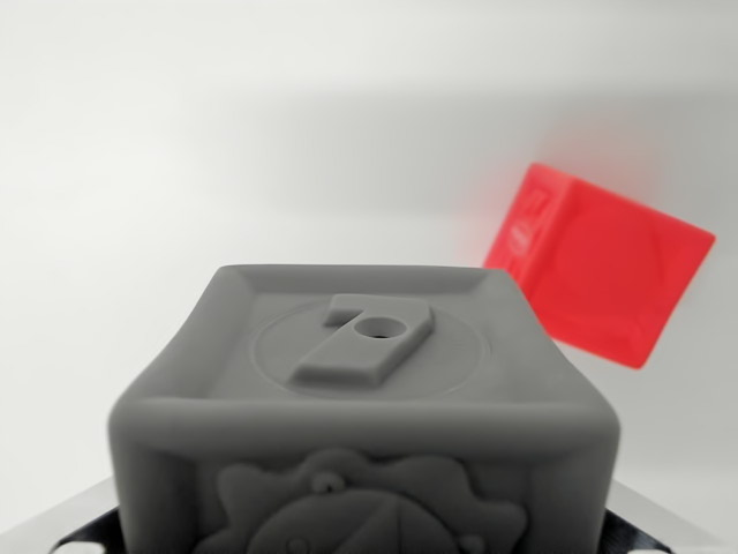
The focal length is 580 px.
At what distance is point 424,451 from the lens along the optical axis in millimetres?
69

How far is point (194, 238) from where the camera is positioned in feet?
0.830

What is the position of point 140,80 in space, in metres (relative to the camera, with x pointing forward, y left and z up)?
(0.235, 0.095, 0.079)

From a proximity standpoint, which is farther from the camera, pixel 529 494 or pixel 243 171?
pixel 243 171

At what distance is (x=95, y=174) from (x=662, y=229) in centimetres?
22.1

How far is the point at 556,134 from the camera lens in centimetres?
23.9

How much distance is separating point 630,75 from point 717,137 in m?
0.045

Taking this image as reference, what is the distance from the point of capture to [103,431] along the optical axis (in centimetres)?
28.1

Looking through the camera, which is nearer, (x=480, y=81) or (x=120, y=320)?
(x=480, y=81)

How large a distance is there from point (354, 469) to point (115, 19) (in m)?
0.224

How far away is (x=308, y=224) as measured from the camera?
0.251 m

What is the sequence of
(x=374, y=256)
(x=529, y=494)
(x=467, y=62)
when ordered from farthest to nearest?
(x=374, y=256) → (x=467, y=62) → (x=529, y=494)

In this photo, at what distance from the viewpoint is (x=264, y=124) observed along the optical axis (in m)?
0.239

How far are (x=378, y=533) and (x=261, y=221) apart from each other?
0.194m

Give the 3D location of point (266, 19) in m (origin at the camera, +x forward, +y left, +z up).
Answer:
(0.228, 0.043, 0.101)

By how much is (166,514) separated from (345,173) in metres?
0.187

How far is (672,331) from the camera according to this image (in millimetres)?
263

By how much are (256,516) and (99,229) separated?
0.214 meters

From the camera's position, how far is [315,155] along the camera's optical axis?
0.242m

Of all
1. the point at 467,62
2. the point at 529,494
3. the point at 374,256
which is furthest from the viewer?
the point at 374,256

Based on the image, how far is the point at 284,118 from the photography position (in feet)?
0.781

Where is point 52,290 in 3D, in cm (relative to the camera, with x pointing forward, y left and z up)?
(26.0, 14.4, -0.5)

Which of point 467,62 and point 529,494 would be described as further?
point 467,62
